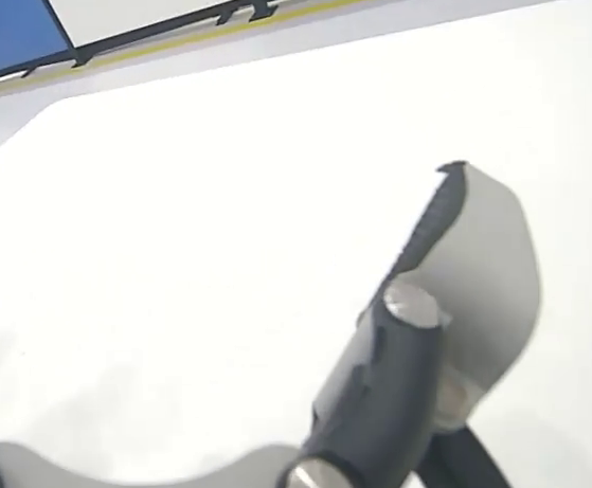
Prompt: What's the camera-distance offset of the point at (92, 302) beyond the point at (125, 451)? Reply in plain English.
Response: About 76 millimeters.

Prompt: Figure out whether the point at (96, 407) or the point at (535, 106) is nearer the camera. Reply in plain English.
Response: Going with the point at (96, 407).

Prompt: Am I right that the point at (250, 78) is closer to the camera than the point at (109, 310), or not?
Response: no

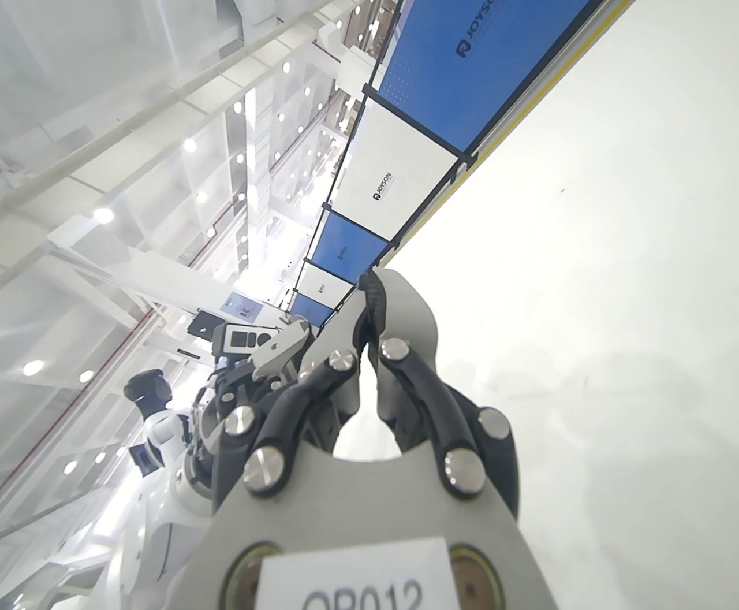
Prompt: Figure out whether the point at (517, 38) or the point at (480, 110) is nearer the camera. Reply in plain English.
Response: Going with the point at (517, 38).

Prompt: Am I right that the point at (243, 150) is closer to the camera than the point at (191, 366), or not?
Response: no

